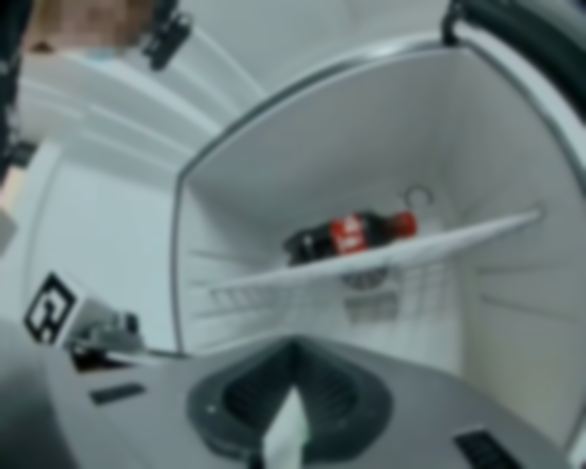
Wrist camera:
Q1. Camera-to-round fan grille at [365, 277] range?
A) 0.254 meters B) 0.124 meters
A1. A

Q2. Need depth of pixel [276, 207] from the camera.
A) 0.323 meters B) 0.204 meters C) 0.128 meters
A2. A

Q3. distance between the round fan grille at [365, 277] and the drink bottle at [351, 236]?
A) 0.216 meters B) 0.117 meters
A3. B

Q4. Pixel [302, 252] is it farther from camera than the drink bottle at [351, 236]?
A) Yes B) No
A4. A

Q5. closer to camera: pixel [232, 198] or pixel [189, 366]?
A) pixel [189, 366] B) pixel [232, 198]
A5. A

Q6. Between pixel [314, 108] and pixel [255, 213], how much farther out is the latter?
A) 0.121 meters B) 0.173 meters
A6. B

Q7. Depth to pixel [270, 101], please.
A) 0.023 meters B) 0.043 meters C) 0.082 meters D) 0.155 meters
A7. D

